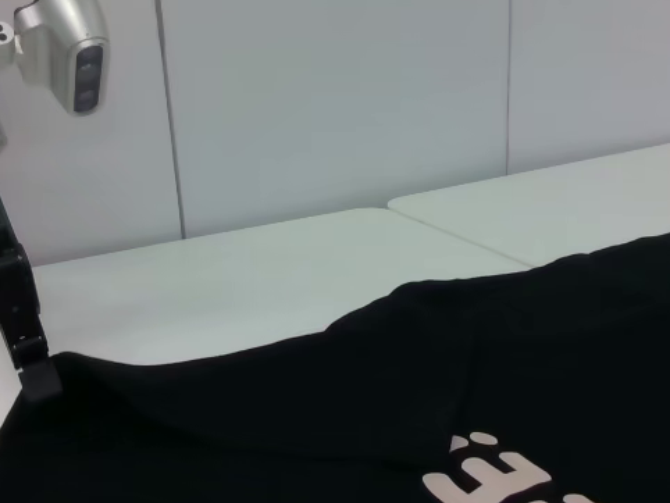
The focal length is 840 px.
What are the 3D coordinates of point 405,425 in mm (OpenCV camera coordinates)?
(37, 91, 446)

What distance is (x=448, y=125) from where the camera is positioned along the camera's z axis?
921mm

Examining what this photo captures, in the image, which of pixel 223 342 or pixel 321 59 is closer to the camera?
pixel 223 342

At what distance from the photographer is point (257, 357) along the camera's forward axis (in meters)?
0.523

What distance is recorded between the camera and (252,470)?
16.16 inches

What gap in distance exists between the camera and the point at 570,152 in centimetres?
100.9

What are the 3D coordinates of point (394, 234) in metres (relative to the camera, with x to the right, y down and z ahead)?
(0.055, -0.016, 0.778)

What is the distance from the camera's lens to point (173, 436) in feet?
1.447

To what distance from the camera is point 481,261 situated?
694mm

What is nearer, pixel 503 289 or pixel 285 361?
pixel 285 361

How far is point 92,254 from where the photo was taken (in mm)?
777

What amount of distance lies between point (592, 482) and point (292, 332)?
23.7 centimetres

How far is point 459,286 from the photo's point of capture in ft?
2.051

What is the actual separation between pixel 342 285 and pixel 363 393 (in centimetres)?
18.4

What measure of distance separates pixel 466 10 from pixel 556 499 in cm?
62.5

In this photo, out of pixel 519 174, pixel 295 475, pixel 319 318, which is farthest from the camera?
pixel 519 174

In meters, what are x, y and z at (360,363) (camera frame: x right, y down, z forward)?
(0.016, 0.068, 0.515)

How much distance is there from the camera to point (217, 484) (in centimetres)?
40.1

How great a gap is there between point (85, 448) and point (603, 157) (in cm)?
77.9

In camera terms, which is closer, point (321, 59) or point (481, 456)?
point (481, 456)

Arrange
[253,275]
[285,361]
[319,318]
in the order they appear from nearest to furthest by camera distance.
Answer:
1. [285,361]
2. [319,318]
3. [253,275]

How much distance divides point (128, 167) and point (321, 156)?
199 mm

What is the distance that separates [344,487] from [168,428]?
0.107 m
